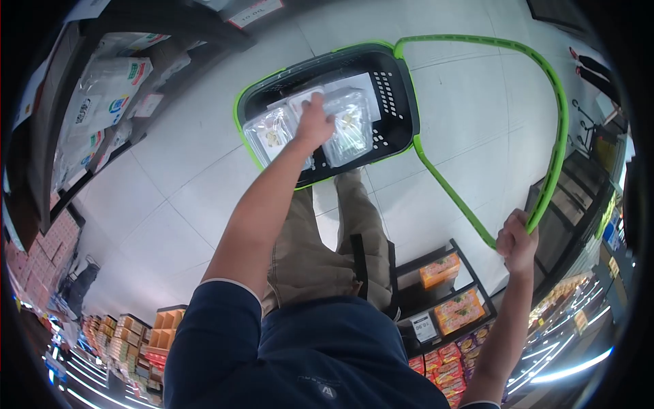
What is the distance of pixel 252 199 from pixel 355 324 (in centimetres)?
27.4

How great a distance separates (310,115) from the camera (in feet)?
1.320

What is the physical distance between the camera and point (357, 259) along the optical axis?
0.504 m

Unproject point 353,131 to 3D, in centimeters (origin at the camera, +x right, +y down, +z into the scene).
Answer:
(7.6, -19.7, 50.8)

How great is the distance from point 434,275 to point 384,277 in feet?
4.438

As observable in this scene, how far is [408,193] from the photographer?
127.5cm

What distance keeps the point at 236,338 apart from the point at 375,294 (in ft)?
1.275

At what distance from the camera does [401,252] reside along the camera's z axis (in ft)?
5.501

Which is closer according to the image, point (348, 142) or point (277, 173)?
point (277, 173)

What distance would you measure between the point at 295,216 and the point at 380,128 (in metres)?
0.464

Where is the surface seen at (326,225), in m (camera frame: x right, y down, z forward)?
(0.013, 0.099, 1.253)

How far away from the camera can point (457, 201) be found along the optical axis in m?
0.416

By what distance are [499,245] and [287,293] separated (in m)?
0.439

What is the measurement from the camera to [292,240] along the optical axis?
0.516m

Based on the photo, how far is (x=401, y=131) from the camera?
0.614 meters

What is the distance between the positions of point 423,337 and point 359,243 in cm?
129.0

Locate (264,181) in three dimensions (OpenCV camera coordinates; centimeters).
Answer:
(-9.3, -4.1, 31.2)

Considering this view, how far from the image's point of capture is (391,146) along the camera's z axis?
2.129 ft

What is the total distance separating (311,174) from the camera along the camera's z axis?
70.6 centimetres
